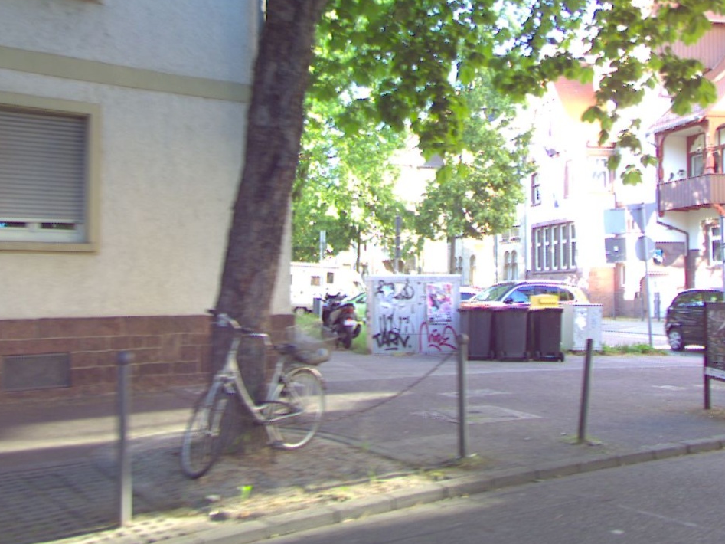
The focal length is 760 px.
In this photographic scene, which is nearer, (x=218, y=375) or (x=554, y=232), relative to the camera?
(x=218, y=375)

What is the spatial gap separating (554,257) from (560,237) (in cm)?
126

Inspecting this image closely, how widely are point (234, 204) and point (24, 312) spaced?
3.82 meters

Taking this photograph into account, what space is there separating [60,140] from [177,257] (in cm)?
201

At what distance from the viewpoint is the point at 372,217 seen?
4329 centimetres

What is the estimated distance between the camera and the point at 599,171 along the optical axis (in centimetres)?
4309

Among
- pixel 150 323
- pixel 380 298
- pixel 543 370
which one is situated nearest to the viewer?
pixel 150 323

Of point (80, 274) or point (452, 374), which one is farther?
point (452, 374)

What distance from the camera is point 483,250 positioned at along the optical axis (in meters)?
53.2

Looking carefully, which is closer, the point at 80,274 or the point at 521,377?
the point at 80,274

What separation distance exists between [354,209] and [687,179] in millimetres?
16409

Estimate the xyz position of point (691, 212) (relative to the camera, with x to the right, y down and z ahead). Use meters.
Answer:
(15.90, -2.78, 38.40)

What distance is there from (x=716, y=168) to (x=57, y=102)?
1261 inches

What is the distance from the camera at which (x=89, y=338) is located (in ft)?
29.5

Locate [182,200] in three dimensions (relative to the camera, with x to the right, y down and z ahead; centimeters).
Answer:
(-237, -90, 981)

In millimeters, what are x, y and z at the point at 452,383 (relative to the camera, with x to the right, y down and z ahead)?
(1238, 1513, 10843)

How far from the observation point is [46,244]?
8.69 m

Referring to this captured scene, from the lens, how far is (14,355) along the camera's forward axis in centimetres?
857

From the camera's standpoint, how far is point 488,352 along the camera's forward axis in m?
15.1

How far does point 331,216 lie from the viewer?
43202 mm

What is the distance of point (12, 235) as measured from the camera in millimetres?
8718

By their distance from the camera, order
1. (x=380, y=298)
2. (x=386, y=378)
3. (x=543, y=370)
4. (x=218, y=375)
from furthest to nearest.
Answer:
(x=380, y=298), (x=543, y=370), (x=386, y=378), (x=218, y=375)

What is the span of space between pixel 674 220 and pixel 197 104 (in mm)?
33062
